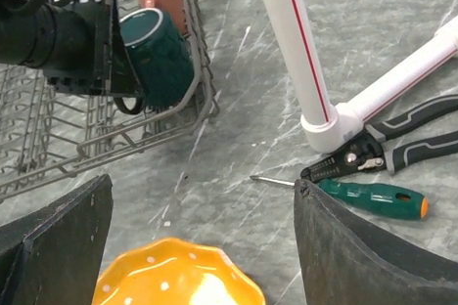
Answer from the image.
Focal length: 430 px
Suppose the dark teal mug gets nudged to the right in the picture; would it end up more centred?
Yes
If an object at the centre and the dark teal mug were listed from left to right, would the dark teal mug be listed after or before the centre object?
Before
